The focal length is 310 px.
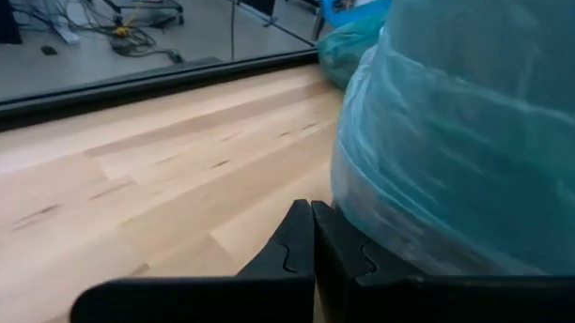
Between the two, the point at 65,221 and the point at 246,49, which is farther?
the point at 246,49

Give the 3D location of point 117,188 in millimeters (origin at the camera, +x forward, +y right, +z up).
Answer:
(242, -136, -22)

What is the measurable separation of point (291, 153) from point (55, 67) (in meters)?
2.02

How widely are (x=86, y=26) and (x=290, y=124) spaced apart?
255.8 cm

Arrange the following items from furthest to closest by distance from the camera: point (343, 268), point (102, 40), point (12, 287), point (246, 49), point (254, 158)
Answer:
point (246, 49)
point (102, 40)
point (254, 158)
point (12, 287)
point (343, 268)

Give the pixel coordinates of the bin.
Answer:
(387, 206)

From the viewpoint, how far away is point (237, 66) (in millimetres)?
432

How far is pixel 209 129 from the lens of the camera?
33.1 centimetres

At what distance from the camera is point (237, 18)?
320.5 cm

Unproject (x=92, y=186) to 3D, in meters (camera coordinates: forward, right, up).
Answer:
(0.238, -0.155, -0.020)

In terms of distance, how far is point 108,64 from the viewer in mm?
1901

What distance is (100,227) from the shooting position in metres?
0.21

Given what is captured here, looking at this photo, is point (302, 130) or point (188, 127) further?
point (302, 130)

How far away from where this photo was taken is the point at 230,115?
0.36 metres

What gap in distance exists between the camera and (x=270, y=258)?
0.06m

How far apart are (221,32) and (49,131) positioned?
2.80 metres

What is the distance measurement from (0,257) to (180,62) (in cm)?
217.9

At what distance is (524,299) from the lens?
0.118ft
